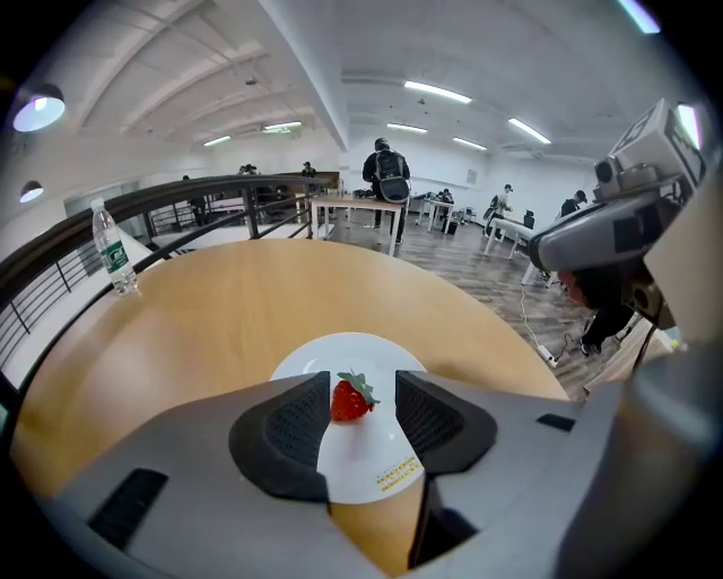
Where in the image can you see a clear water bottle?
[113,250]

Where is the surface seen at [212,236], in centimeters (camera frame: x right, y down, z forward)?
(-344.2, -121.4, 311.1)

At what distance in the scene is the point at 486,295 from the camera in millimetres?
1766

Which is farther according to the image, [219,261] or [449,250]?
[449,250]

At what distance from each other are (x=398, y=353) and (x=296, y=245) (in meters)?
0.400

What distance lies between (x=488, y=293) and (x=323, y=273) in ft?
7.183

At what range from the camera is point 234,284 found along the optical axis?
0.914 ft

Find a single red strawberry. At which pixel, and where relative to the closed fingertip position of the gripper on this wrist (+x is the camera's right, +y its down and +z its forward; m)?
(350,402), offset (-0.018, 0.042, 0.019)

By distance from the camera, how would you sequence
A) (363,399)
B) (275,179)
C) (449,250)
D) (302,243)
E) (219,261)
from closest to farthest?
(363,399) < (219,261) < (302,243) < (275,179) < (449,250)

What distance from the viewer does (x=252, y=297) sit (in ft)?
0.819

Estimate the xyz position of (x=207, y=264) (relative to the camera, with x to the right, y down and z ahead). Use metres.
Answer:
(-0.390, -0.064, 0.341)

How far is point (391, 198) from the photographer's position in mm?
1760

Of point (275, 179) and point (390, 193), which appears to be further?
point (390, 193)

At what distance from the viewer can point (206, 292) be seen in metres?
0.251

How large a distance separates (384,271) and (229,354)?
0.299 m

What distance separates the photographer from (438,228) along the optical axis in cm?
449.5

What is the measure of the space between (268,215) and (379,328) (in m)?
4.510

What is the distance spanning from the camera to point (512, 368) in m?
0.164

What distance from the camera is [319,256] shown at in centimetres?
40.0
